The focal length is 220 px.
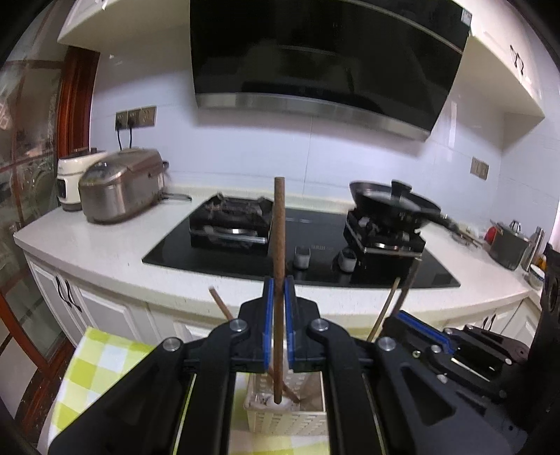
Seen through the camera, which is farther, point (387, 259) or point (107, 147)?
point (107, 147)

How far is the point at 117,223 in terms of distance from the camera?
0.55 metres

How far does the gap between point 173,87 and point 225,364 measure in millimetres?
1007

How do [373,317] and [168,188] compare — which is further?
[168,188]

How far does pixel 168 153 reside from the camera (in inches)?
31.91

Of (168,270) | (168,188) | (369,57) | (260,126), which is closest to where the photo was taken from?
(168,270)

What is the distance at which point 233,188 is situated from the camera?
34.16 inches

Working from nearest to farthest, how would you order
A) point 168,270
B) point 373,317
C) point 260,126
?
point 373,317
point 168,270
point 260,126

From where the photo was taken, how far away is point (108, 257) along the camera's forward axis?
1.288 feet

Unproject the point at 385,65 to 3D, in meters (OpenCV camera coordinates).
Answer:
(0.340, -0.526, 0.475)

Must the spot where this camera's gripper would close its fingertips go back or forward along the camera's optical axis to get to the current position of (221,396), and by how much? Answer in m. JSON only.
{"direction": "back", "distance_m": 0.087}

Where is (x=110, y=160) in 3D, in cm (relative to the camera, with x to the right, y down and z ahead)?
(-54.2, -22.4, 50.7)

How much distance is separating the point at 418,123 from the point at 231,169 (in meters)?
0.77

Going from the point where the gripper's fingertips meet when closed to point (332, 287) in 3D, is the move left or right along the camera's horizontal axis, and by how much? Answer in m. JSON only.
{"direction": "right", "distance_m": 0.105}

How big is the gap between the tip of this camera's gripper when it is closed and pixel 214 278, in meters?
0.30

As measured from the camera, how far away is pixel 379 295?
1.285 ft

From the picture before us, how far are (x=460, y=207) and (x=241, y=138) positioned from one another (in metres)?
1.16

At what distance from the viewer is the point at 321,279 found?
42.5 centimetres

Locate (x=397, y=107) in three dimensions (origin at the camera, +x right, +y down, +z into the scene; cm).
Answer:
(42.1, -43.8, 59.0)

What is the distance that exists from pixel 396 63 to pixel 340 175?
0.51 meters

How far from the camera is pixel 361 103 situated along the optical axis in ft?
2.01

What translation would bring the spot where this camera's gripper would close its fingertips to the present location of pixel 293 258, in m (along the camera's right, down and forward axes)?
(0.032, 0.029, 0.356)

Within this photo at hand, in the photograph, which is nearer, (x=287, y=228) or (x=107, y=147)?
(x=287, y=228)

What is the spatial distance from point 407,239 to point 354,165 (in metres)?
0.41

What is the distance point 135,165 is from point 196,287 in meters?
0.47

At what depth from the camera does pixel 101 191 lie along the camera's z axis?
481mm

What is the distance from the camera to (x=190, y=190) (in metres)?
0.85
